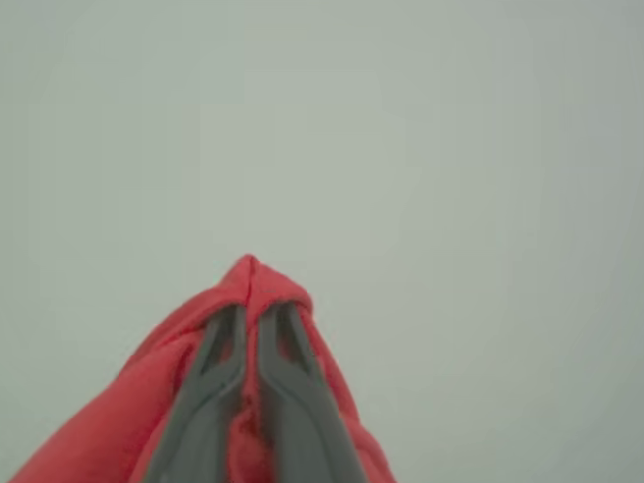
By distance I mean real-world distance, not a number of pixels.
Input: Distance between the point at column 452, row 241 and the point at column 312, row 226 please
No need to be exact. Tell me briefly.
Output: About 0.13 meters apart.
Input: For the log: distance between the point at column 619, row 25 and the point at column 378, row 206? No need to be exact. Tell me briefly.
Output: 0.25 meters or so.
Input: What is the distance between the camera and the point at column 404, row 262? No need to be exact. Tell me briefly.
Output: That's 0.48 meters.
